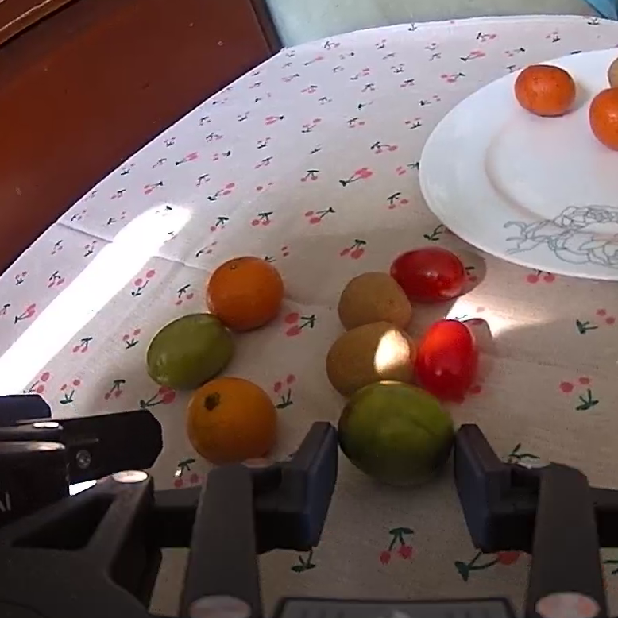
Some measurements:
Question: Tell me whether the white plate at pixel <521, 185> needs to go down or up in the image to reach the green fruit at pixel <393, 429>.
(1) up (2) down
Answer: (2) down

Question: quick one: does the white plate at pixel <521, 185> move right or left to get to the green fruit at pixel <393, 429>?
(1) right (2) left
Answer: (2) left

Question: Seen from the camera, does the white plate at pixel <521, 185> appear farther or closer than the green fruit at pixel <393, 429>?
(1) farther (2) closer
Answer: (1) farther

Question: With the gripper camera view in mind, would the green fruit at pixel <393, 429> be narrower than 1 centimeter?
(1) Yes (2) No
Answer: (2) No

